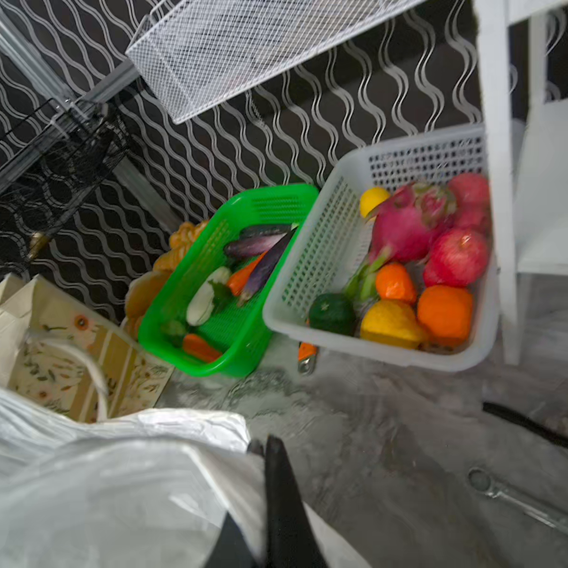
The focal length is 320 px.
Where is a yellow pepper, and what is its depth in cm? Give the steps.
Pixel: (390, 326)
Opposite edges: (364, 317), (422, 328)
Apparent span = √((422 - 364)² + (328 - 317)²) = 59 px
True span ≈ 6.3 cm
Distance from the camera = focal length · true span / apparent span = 320 · 6.3 / 59 = 34.2 cm
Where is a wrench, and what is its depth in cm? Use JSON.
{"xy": [485, 483], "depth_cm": 29.8}
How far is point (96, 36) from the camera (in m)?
0.593
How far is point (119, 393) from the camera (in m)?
0.542
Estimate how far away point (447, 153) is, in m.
0.480
